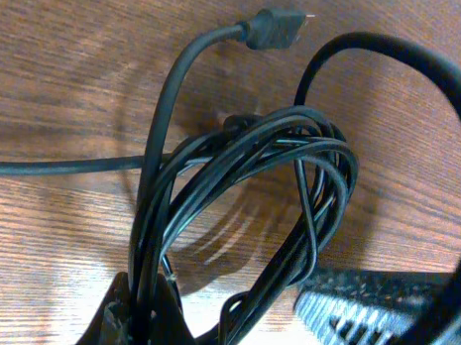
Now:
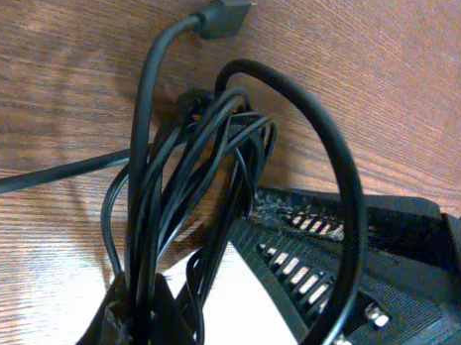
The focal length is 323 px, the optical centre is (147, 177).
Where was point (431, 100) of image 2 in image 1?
out of view
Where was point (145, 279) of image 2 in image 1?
on the gripper
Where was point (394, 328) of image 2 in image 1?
out of view
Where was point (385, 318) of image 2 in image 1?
out of view
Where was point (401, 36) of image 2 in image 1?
out of view
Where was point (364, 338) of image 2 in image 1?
out of view
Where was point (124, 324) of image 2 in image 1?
on the gripper
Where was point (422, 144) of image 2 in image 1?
out of view
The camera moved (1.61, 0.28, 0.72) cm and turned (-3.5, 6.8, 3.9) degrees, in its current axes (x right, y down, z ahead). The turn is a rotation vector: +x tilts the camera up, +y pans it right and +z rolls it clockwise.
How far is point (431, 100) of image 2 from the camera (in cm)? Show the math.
Same point in image 1: out of view, so can't triangulate
Estimated depth ≈ 26.9 cm
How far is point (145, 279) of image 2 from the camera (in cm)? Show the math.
Same point in image 1: it moves with the camera, so can't triangulate
Estimated depth ≈ 8.1 cm
